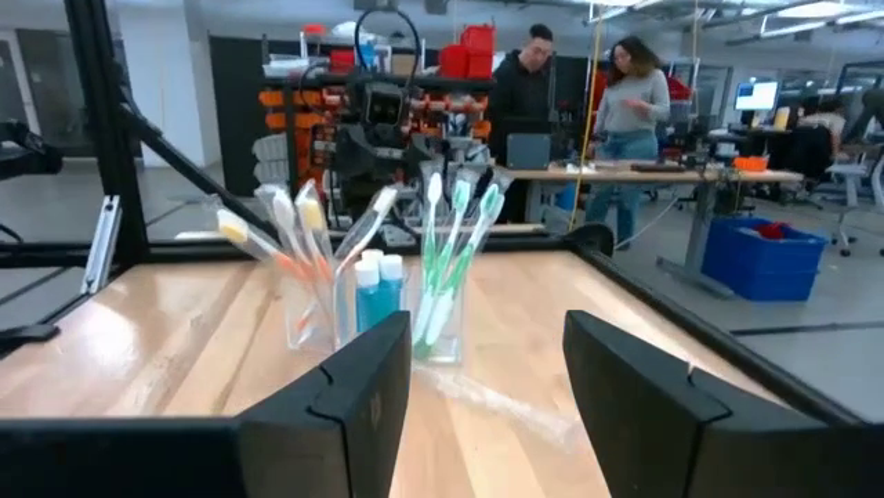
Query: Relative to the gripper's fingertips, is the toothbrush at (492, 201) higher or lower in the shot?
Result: higher
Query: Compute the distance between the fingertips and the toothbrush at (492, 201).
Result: 40.7 cm
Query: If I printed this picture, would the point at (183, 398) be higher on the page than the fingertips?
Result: no
